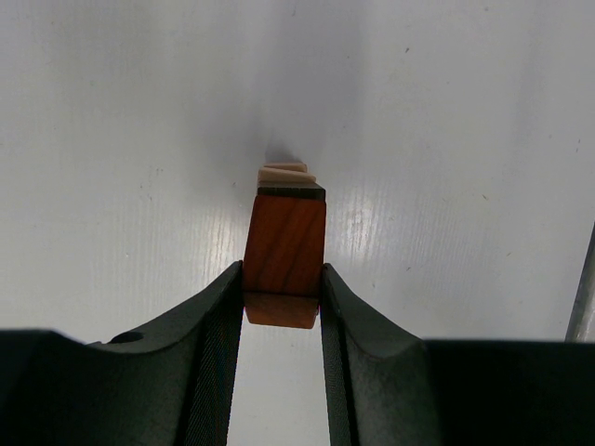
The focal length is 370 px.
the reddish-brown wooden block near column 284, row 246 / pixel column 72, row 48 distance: 23.4 cm
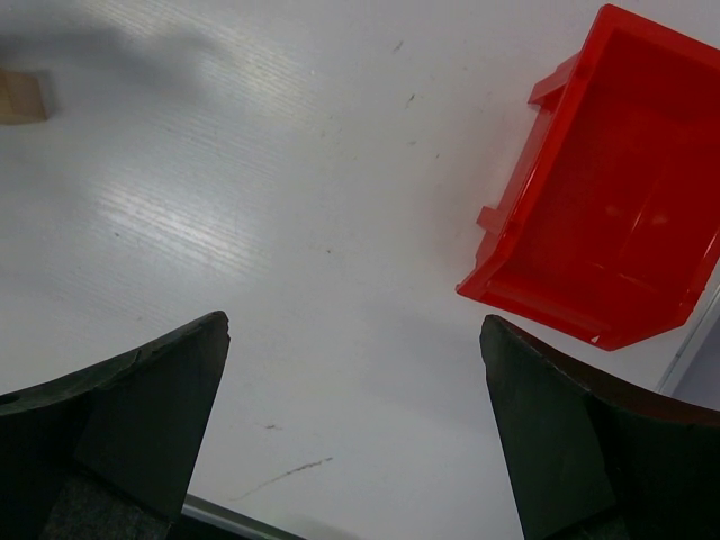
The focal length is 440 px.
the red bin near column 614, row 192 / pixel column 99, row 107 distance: 37.8 cm
